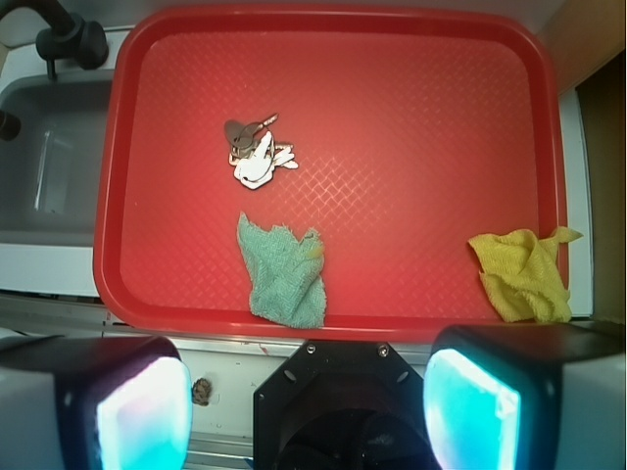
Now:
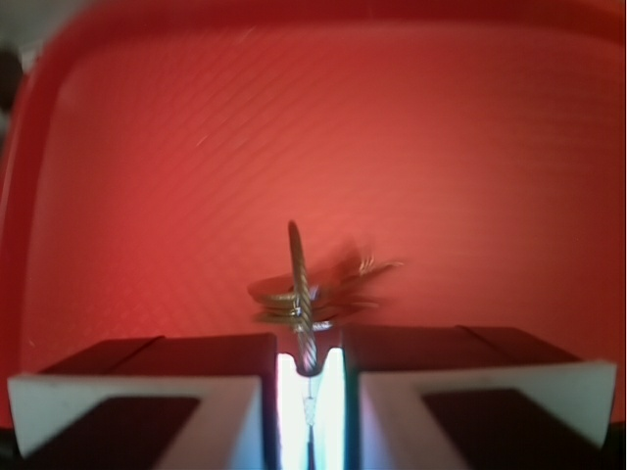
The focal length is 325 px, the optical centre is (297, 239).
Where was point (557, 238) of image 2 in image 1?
[410, 126]
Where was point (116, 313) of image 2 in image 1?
[194, 171]
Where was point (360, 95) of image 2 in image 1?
[320, 62]
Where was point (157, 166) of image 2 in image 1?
[215, 94]
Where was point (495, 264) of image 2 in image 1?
[382, 138]
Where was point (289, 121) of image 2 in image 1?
[286, 73]
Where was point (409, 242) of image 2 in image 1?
[344, 129]
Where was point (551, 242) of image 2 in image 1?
[407, 128]
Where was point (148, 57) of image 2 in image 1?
[205, 36]
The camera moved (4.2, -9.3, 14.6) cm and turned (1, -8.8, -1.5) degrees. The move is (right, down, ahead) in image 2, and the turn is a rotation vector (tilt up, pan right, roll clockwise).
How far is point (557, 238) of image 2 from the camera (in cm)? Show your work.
In image 1: (410, 126)
Lens distortion: too large to triangulate
Depth ~ 12.3 cm
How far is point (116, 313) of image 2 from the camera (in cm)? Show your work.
In image 1: (194, 171)
Lens distortion: small
Without the rotation = (194, 171) rotated by (-1, 8.8, 1.5) degrees = (249, 177)
Shift in y = 177 - 313 = -136 px
Pixels from centre = 177 - 239 = -62 px
Depth = (focal length * move down - pixels from centre * move ahead) / shift = (325 * (-9.3) - (-62) * 14.6) / (-136) = (-3022.5 - (-905.2)) / (-136) = -2117.3 / (-136) = 15.6 cm
